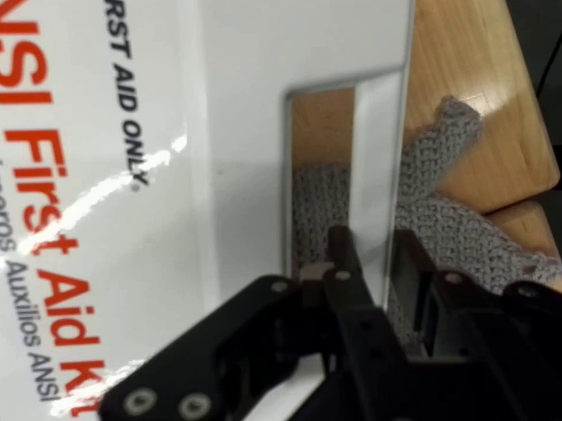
From the spot located at (162, 169), how far is point (449, 44)? 19.1 cm
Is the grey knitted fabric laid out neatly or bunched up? It's bunched up loosely on the wooden surface.
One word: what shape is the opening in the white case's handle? Rectangular
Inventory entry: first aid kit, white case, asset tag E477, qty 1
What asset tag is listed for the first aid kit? Asset tag E477
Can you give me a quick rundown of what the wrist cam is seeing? A white first aid kit with red and black lettering fills the left side, with black gripper fingers at its handle. Behind it, a grey knitted fabric lies on a light wooden surface.
Is distance camera to the spot located at (162, 169) smaller than 30 cm? Return a boolean. True
